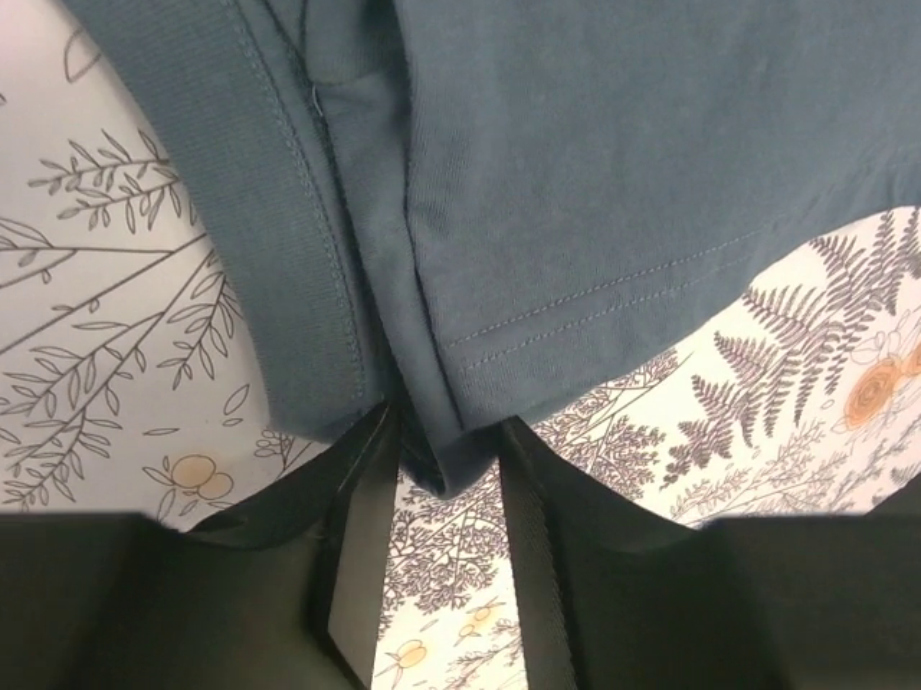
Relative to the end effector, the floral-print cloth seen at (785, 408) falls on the right.
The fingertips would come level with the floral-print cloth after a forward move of 0.058 meters.
